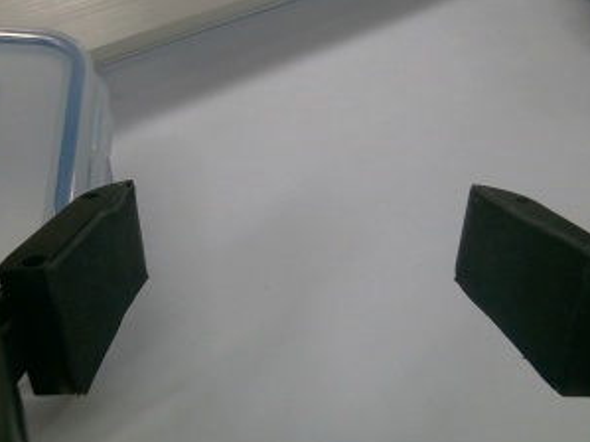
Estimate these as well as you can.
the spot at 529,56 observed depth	30.6 cm
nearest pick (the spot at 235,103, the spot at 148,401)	The spot at 148,401
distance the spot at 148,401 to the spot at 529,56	32.1 cm
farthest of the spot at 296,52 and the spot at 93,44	The spot at 296,52
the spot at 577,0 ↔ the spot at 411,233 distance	27.9 cm
